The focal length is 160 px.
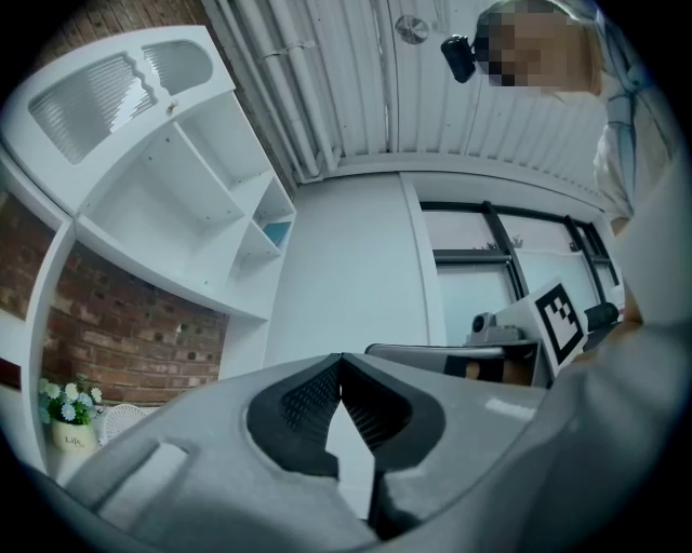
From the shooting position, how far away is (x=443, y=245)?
1.45 metres

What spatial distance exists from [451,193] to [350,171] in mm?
1137

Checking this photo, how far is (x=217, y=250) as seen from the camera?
0.49m

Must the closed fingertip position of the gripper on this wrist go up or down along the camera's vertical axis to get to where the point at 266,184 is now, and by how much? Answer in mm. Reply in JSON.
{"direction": "up", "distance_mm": 462}

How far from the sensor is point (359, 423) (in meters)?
0.08

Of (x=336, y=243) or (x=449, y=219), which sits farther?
(x=449, y=219)

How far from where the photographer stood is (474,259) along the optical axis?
123.3cm

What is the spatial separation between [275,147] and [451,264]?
1.86m

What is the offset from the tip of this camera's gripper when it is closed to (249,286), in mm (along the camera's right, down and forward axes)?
(-482, 9, 636)

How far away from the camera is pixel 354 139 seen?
4.517 ft

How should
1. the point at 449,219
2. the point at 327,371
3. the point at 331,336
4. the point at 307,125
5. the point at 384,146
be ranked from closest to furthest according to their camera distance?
the point at 327,371 → the point at 331,336 → the point at 307,125 → the point at 384,146 → the point at 449,219

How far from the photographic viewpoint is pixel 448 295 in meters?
1.19

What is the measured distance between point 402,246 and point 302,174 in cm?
110.1

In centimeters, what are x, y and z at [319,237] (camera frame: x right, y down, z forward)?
(-19.5, -29.2, 125.0)

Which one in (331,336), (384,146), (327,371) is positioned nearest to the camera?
(327,371)

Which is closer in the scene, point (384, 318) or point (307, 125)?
point (384, 318)

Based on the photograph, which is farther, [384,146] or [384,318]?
[384,146]

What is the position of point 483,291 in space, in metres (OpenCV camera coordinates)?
(1.194, 0.144, 1.148)

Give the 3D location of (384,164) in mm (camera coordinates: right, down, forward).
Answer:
(390, -1075, 1398)

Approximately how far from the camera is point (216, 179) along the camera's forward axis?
39.1cm

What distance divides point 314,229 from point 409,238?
0.75m

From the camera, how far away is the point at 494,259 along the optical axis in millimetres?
1203

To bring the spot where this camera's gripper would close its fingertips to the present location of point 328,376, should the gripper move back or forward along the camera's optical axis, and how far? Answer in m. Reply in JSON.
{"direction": "back", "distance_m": 0.021}

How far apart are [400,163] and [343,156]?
617 millimetres

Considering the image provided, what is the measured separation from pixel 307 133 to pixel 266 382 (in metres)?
1.83

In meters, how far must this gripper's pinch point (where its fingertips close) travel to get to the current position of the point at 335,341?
0.84

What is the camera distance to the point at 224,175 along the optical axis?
2.085 ft
